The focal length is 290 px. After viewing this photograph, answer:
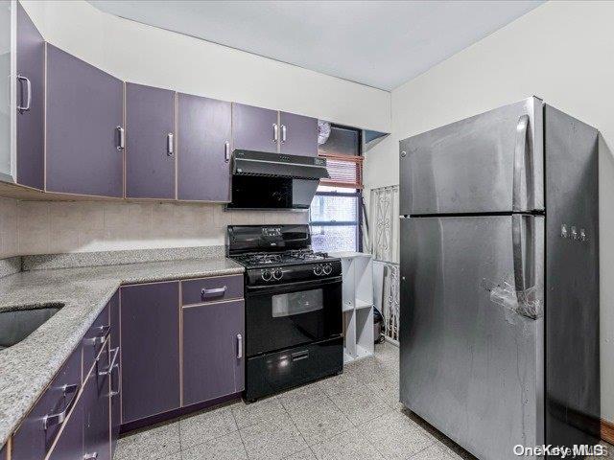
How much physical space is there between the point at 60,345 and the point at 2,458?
0.35m

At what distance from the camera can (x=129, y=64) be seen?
2184 mm

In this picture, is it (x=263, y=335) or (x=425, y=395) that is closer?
(x=425, y=395)

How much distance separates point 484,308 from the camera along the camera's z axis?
4.68 feet

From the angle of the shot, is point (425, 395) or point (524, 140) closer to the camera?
point (524, 140)

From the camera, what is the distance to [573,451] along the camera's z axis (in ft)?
4.78

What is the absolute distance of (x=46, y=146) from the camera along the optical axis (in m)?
1.50

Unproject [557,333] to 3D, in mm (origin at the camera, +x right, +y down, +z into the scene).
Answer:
(1154, 479, 1354)

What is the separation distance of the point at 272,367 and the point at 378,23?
2.62 metres

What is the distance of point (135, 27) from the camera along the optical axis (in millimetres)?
2188

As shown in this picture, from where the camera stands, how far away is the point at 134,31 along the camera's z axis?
219 cm

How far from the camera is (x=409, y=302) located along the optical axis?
5.98 ft

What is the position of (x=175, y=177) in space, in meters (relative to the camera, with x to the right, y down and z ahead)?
(-0.94, -0.37, 2.10)

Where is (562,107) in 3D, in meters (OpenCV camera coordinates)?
(1.63, -0.78, 1.88)

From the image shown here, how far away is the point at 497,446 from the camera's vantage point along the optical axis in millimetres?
1383

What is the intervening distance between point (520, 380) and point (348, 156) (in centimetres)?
256

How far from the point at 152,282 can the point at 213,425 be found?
0.97 m

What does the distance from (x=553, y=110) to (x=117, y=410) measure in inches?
105

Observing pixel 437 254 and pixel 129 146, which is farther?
pixel 129 146

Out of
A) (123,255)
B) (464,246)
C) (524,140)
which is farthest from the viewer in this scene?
(123,255)

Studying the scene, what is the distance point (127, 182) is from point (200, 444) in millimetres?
1678

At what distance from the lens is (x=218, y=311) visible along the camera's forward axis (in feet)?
6.33

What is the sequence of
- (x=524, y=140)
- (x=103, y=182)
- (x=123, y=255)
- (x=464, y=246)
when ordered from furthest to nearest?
(x=123, y=255)
(x=103, y=182)
(x=464, y=246)
(x=524, y=140)
